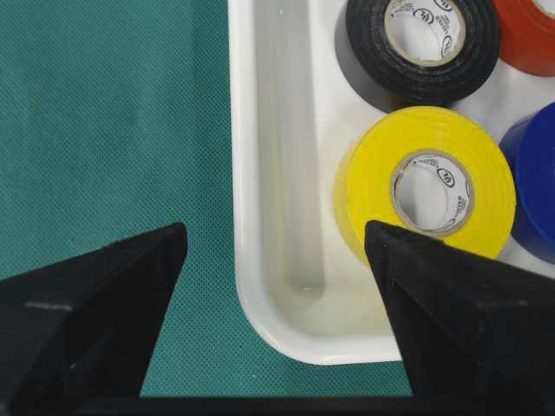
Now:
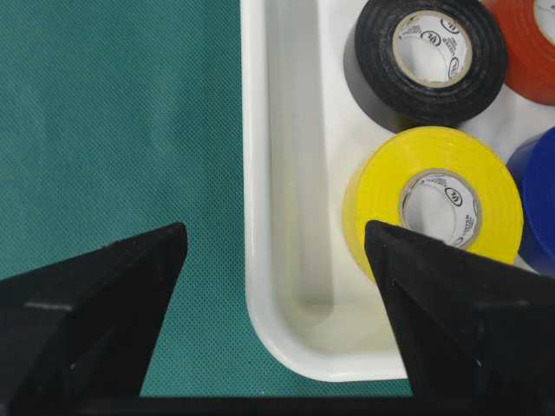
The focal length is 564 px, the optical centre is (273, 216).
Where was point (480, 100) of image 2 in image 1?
[473, 79]
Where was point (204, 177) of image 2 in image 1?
[193, 159]
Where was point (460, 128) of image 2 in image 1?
[452, 108]
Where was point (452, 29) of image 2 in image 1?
[445, 6]
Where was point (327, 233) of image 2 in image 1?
[318, 215]
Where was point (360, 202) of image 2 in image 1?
[352, 183]
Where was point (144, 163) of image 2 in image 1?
[131, 145]
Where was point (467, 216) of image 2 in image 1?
[460, 197]
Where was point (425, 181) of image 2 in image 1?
[417, 162]
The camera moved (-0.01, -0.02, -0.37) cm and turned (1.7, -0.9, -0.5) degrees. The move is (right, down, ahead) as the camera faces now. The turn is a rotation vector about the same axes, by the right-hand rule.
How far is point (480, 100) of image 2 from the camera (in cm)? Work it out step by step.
Same point in image 1: (473, 79)
Lens distortion: small
Corrected for the turn = (473, 79) rotated by (-1.7, 0.9, 0.5) degrees = (483, 98)
Disparity in x = 483 - 480 = 3 px, too small to triangulate
Depth by eye ≈ 24.6 cm
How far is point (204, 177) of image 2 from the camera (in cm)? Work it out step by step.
Same point in image 1: (193, 159)
Lens distortion: small
Corrected for the turn = (193, 159) rotated by (-1.7, 0.9, 0.5) degrees = (203, 175)
Disparity in y = 175 - 177 = -2 px, too small to triangulate
Depth by eye ≈ 24.1 cm
